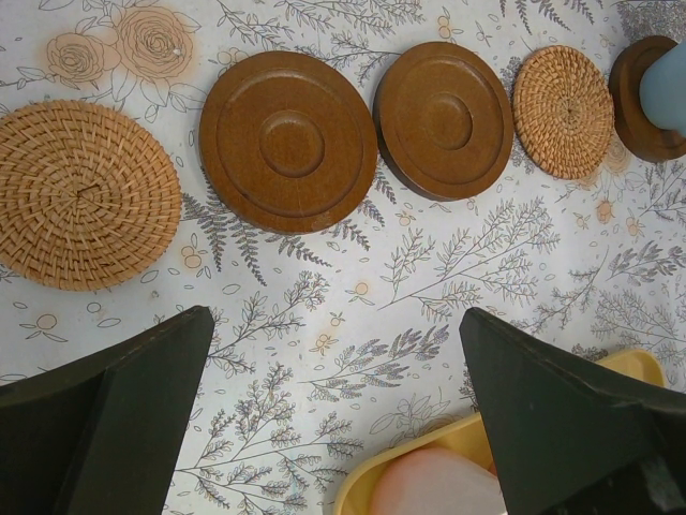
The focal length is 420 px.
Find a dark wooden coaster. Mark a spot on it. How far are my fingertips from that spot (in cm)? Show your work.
Where the fingertips would meet: pixel (335, 315), depth ≈ 14.9 cm
Dark wooden coaster: pixel (289, 138), depth ≈ 25.2 cm
Forward = object depth − fingertip depth = 25.2 − 14.9 = 10.3 cm
Right of the fingertips ≈ -3.0 cm
Down from the fingertips ≈ -9.4 cm
Straight-line distance = √(forward² + right² + down²) = √(10.3² + (-3.0)² + (-9.4)²) = 14.3 cm
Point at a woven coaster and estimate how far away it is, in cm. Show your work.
Location: (91, 192)
Edges: (90, 104), (90, 290)
Size in pixels = 290 − 104 = 186 px
Actual size ≈ 9.7 cm
Distance = focal length × actual size / size in pixels = 420 × 9.7 / 186 = 21.9 cm
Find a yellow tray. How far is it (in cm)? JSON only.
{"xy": [463, 437], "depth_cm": 29.6}
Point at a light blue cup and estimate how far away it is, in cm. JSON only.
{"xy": [662, 83], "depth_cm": 33.4}
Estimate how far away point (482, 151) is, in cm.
29.8
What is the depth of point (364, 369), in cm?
27.4
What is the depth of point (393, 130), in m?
0.272
